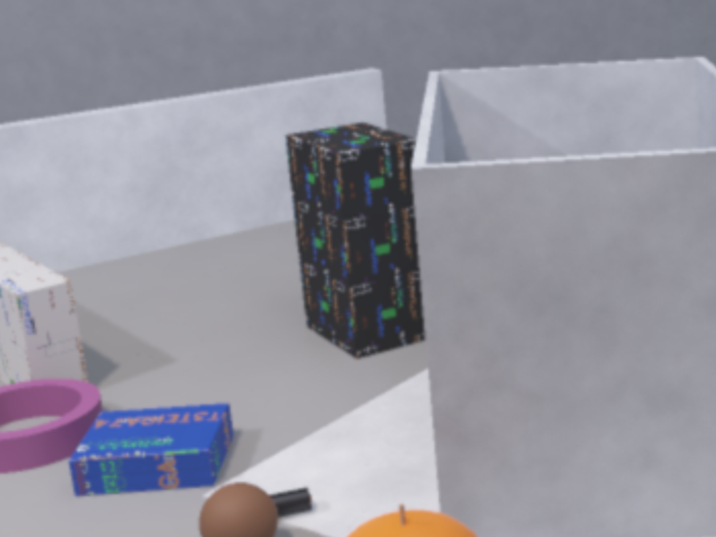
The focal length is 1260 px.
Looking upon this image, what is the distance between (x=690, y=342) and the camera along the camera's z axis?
645 millimetres

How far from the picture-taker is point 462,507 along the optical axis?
2.246 feet

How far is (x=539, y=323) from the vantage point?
64.9cm

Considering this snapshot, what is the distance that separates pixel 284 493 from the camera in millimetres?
761

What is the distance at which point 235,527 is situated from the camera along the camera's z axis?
2.305 ft

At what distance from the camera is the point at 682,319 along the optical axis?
64.1 cm

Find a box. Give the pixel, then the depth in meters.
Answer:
[151, 450], 0.816 meters

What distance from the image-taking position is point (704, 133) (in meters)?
0.872
